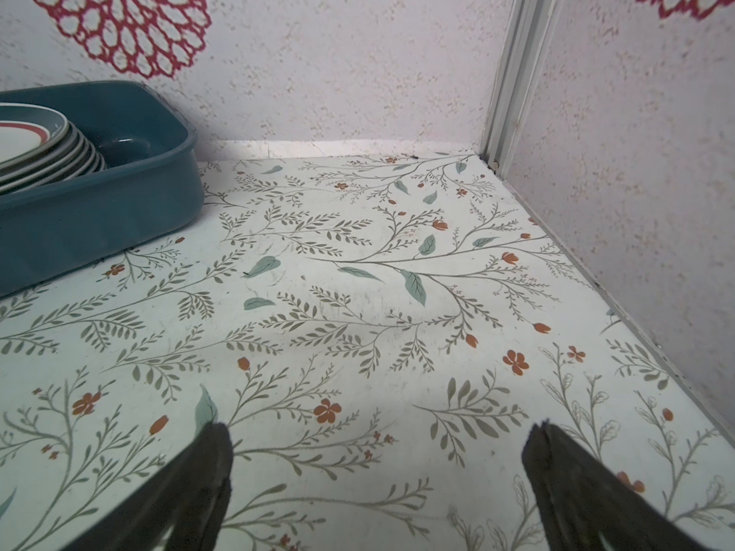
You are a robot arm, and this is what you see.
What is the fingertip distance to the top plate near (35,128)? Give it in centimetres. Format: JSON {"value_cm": 42.3}
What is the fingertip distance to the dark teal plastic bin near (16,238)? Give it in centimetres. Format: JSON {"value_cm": 27.7}
